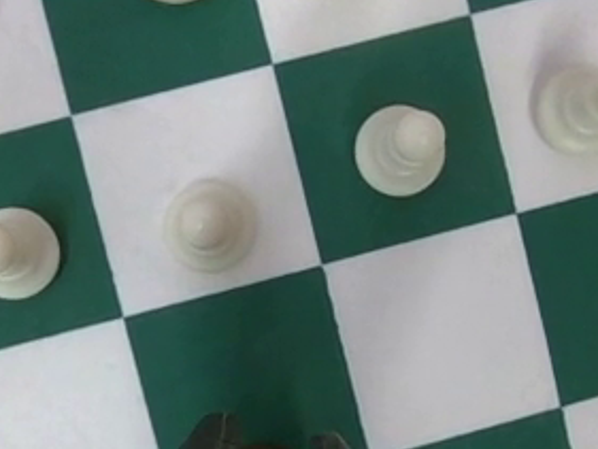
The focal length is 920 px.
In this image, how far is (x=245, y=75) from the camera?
16.8 centimetres

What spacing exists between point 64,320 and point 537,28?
0.330 feet

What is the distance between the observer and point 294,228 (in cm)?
16.7

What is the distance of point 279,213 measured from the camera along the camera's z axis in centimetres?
16.7

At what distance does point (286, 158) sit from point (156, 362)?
0.143ft

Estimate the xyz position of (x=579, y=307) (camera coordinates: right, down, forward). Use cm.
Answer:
(5.2, 1.6, 17.0)

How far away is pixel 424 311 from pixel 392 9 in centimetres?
5.5

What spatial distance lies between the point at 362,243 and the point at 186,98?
41mm

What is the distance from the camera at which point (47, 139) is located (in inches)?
6.49

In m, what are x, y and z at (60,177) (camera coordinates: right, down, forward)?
(-0.043, -0.008, 0.165)

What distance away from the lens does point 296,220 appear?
0.549 feet

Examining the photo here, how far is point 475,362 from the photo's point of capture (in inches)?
6.62

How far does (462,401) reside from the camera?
6.59 inches

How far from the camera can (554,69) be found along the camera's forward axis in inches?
6.80

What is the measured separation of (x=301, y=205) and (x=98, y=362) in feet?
0.151

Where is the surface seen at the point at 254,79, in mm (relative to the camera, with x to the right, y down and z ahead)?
(-8, -25, 168)

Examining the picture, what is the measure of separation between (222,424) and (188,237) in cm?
3.0

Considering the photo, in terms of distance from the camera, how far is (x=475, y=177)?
6.71 inches
